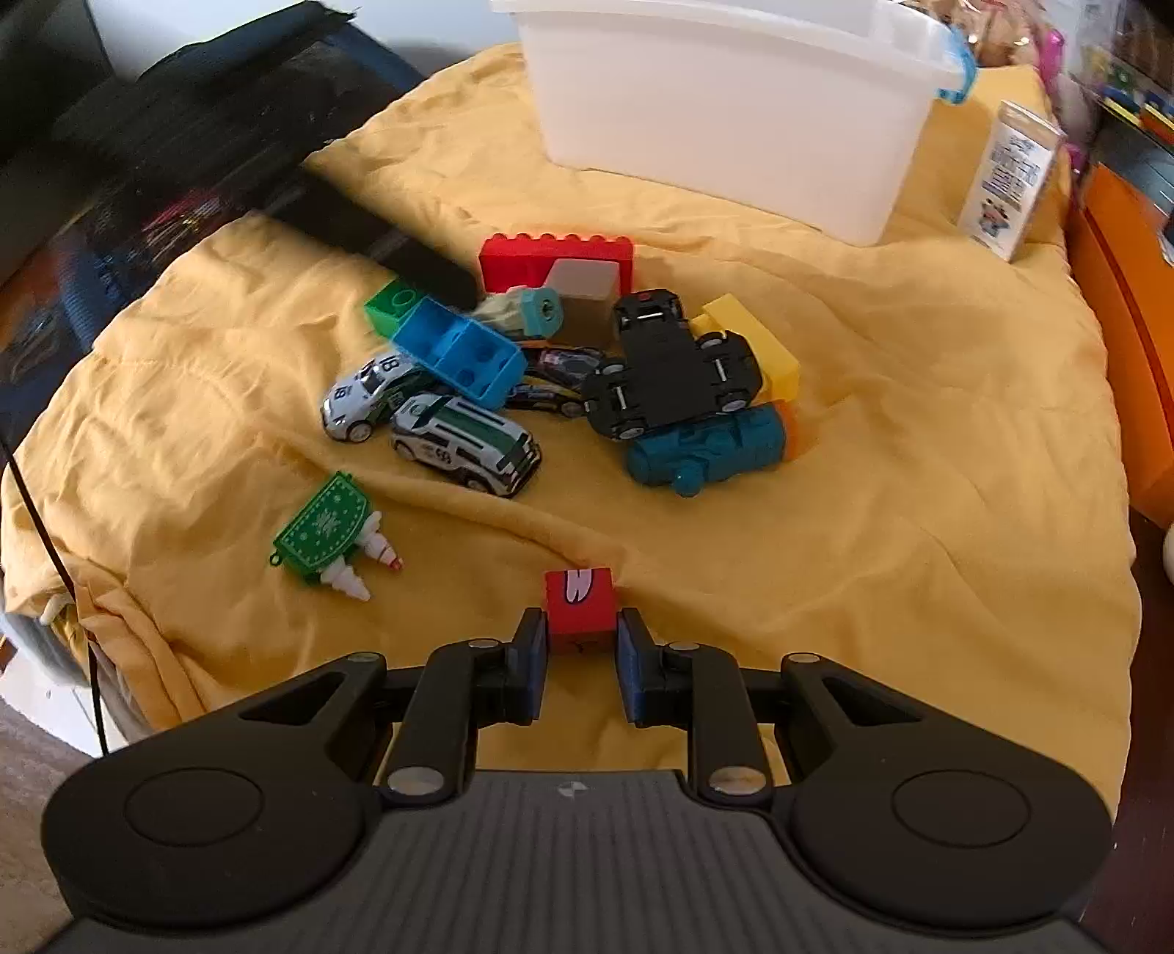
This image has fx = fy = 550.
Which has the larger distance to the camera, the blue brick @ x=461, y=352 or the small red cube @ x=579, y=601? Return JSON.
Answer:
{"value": "blue brick"}
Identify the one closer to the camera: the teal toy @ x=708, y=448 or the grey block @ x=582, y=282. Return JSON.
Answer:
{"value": "teal toy"}
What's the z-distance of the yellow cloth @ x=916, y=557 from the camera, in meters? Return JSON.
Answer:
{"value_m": 0.17}
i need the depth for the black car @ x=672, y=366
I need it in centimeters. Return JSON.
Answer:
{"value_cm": 20}
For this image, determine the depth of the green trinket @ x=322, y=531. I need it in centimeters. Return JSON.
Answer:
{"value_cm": 18}
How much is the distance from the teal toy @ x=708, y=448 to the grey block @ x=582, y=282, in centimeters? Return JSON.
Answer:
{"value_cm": 9}
